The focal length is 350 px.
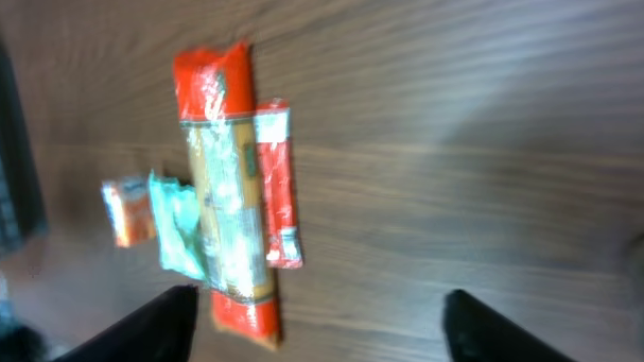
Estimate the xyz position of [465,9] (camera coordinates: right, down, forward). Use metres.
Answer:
(0.093, -0.112, 0.221)

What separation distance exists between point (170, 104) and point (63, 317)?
1.894 ft

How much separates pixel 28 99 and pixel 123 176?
244 mm

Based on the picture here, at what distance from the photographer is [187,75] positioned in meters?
0.31

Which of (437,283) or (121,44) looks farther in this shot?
(121,44)

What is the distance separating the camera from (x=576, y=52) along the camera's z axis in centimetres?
20.0

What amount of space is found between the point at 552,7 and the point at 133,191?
1.387ft

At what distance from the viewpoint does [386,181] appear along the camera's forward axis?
0.28 metres

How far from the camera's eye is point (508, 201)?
9.30 inches

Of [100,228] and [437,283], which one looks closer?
[437,283]

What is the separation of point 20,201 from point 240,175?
49.2cm

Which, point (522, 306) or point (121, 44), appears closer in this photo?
point (522, 306)

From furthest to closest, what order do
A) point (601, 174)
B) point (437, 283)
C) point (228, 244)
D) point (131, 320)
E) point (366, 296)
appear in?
1. point (228, 244)
2. point (366, 296)
3. point (437, 283)
4. point (601, 174)
5. point (131, 320)

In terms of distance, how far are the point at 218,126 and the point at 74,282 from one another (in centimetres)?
51.6

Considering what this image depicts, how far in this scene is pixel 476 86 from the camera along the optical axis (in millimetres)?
229

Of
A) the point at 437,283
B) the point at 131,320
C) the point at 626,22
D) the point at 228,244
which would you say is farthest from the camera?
the point at 228,244

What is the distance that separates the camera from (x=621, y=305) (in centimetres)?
21.8

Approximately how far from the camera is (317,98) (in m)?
0.29

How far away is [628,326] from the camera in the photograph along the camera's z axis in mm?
219

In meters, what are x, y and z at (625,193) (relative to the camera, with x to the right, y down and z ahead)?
(0.181, 0.008, 0.204)

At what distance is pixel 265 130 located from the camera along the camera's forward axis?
1.021ft

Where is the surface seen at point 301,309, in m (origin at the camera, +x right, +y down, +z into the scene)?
(-0.021, 0.132, 0.355)

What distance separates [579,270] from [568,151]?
3.14 inches
